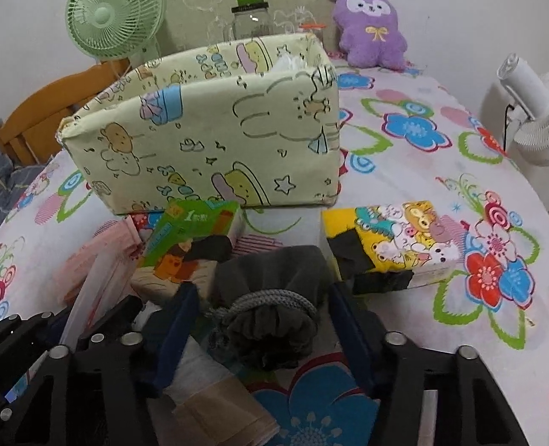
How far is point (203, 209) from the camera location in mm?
169

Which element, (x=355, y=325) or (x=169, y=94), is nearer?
(x=355, y=325)

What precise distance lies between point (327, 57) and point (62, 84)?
88.9 cm

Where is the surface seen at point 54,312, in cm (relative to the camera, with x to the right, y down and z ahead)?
(-17.4, 7.3, 14.6)

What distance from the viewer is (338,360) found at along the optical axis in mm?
116

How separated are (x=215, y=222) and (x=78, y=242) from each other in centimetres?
15.2

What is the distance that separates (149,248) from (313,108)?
0.128m

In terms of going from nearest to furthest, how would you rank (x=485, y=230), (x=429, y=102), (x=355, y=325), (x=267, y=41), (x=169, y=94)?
(x=355, y=325), (x=169, y=94), (x=485, y=230), (x=267, y=41), (x=429, y=102)

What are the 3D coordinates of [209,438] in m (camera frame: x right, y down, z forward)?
(-0.026, 0.092, 0.081)

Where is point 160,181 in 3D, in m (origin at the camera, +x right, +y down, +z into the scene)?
(-0.080, -0.029, 0.170)

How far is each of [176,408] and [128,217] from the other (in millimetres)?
159

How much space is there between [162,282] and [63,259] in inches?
5.59

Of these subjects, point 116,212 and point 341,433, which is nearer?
point 341,433

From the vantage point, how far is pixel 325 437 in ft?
0.294

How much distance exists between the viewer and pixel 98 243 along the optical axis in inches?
6.96

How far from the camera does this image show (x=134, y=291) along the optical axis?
143mm

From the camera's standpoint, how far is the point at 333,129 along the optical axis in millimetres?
137

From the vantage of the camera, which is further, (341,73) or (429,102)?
(341,73)

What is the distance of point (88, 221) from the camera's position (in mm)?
212

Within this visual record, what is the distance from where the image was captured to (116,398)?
46 mm

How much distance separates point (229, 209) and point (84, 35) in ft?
1.651

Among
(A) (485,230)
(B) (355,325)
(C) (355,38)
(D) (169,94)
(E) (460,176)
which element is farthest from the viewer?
(C) (355,38)

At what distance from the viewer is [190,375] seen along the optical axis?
0.103m
